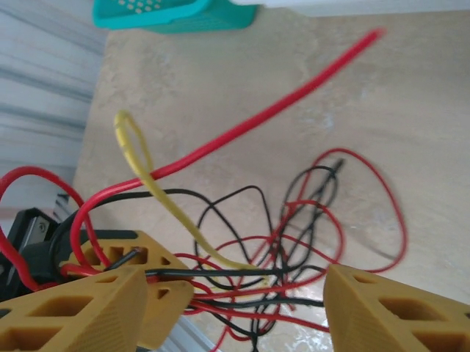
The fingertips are 21.8 cm off the table.
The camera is 29.5 cm above the table.
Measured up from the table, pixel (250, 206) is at 0.0 cm.
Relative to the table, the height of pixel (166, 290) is 19.3 cm.
